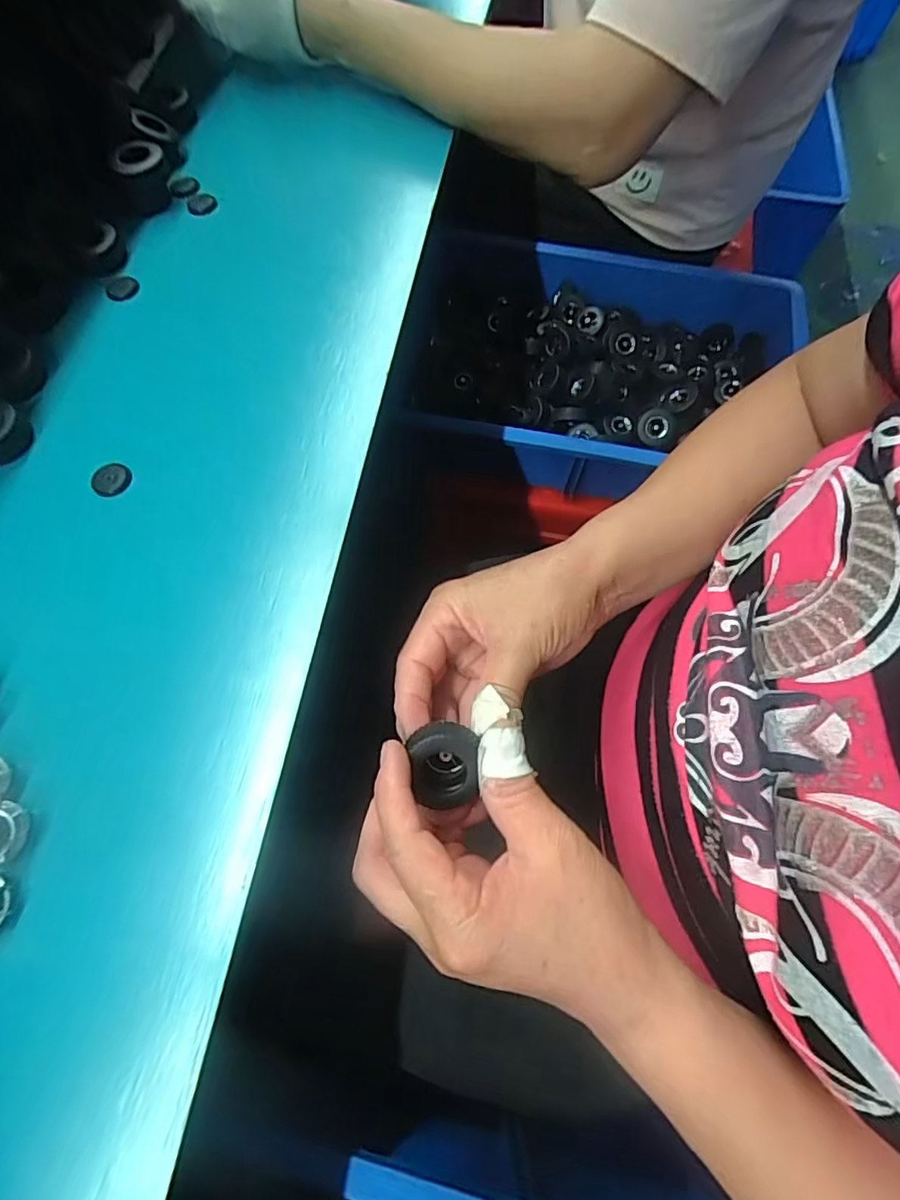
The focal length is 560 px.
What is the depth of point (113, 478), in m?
0.320
